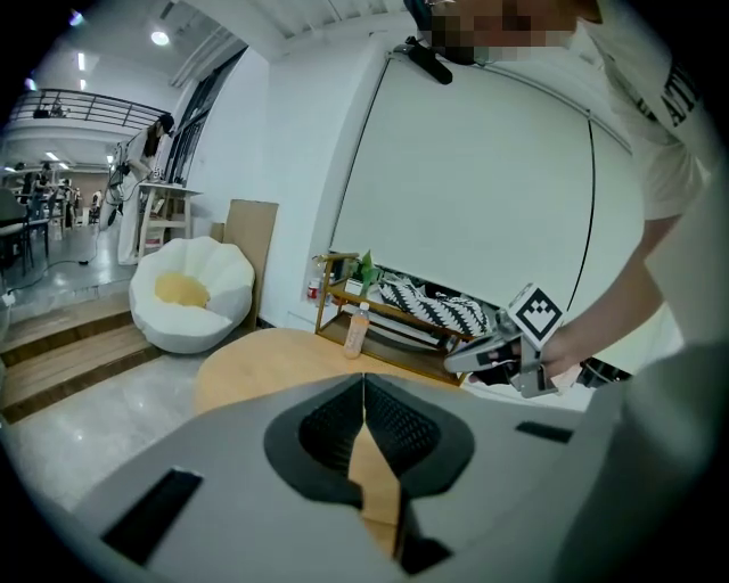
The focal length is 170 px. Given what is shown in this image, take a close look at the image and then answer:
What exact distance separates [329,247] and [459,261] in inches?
35.05

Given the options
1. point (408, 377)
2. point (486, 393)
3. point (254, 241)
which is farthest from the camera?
point (254, 241)

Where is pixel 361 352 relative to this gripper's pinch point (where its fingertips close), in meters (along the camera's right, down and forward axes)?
(-0.023, 0.203, 0.586)

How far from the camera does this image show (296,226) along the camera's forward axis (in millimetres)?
1045

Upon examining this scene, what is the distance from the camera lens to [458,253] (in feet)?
3.201

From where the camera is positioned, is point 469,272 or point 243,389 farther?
point 469,272

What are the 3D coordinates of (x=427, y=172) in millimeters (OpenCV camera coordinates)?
(396, -756, 934)

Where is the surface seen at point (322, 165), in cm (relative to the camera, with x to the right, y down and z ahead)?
(-26.3, -78.1, 91.5)

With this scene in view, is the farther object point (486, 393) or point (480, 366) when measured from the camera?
point (486, 393)

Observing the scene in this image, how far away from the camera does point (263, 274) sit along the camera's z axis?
1.203 m

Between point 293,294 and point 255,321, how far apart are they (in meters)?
0.483

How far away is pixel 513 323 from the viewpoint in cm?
20.6

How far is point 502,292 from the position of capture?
0.925m

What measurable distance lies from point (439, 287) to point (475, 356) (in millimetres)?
949

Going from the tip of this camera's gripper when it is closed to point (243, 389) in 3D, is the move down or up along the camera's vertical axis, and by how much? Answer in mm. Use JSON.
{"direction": "down", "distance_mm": 210}

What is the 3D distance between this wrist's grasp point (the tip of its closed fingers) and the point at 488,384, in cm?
27.4

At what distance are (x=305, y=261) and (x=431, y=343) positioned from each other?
3.027ft

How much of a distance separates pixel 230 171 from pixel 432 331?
223.7 centimetres

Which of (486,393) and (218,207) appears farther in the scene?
(218,207)

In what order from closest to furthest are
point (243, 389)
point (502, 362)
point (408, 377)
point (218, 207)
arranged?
point (502, 362) < point (243, 389) < point (408, 377) < point (218, 207)

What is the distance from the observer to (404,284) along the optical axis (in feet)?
2.555

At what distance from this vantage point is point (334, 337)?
75.0 cm

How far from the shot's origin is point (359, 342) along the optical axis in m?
0.614

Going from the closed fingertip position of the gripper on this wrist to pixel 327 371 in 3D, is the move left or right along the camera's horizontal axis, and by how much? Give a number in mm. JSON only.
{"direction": "left", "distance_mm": 135}

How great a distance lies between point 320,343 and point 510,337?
63.9 cm

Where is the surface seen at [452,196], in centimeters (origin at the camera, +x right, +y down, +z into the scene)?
(53.9, -58.7, 92.0)

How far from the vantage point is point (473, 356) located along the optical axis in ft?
0.739
